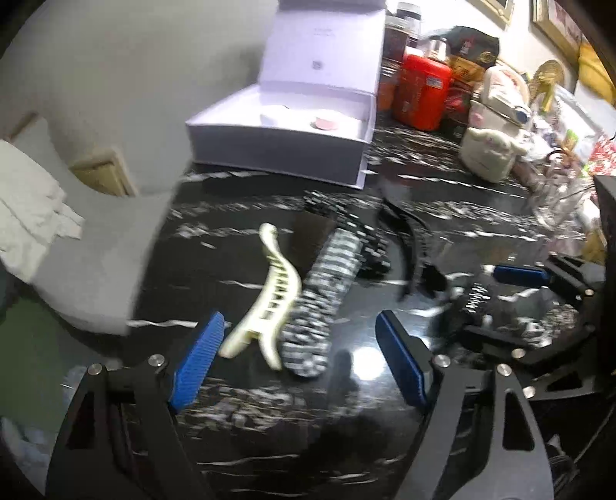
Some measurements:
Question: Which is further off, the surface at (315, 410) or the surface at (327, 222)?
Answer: the surface at (327, 222)

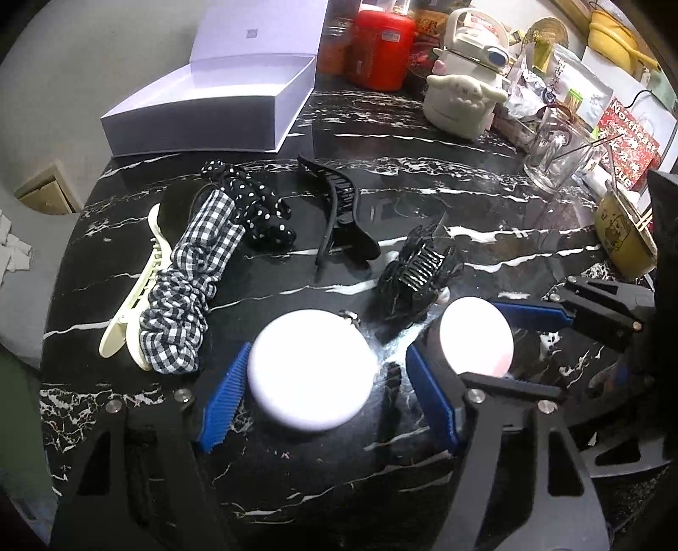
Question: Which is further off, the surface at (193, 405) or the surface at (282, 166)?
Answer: the surface at (282, 166)

